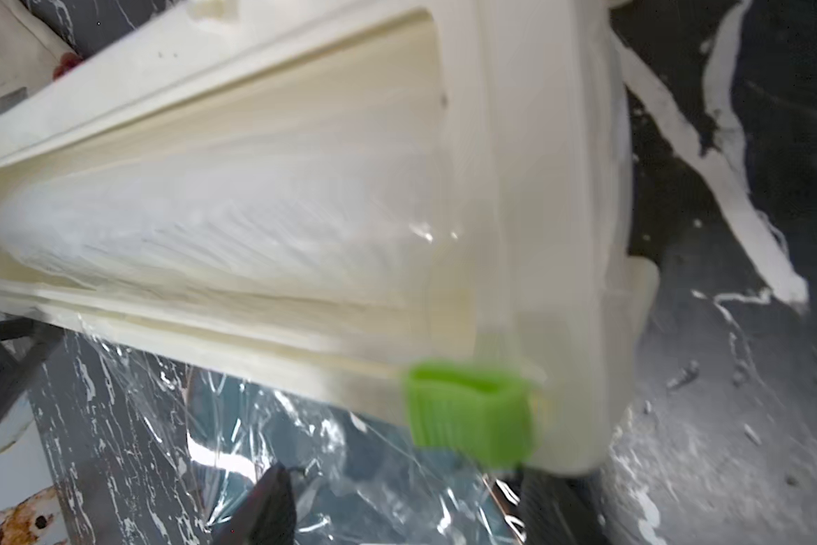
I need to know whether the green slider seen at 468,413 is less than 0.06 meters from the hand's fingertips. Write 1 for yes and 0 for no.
1

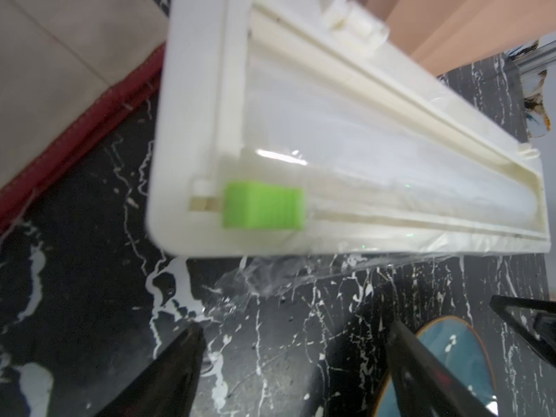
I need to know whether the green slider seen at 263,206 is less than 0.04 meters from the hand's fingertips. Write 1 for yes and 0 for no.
0

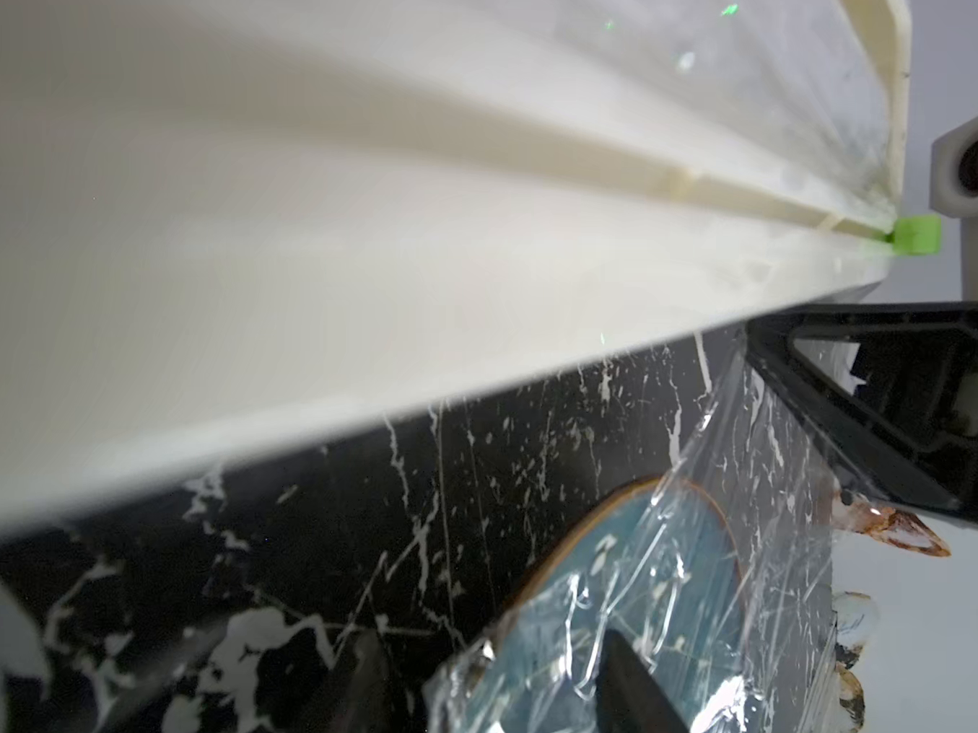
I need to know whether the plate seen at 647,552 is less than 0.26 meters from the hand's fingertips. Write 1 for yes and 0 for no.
1

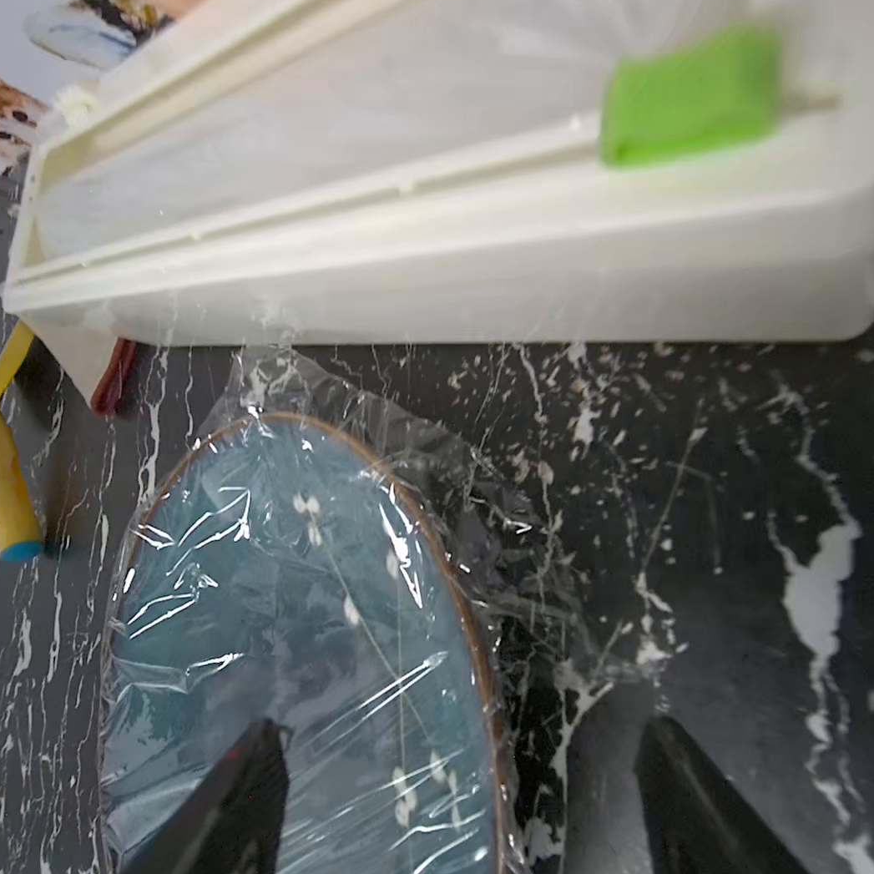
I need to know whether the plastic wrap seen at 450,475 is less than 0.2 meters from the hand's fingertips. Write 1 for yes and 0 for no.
1

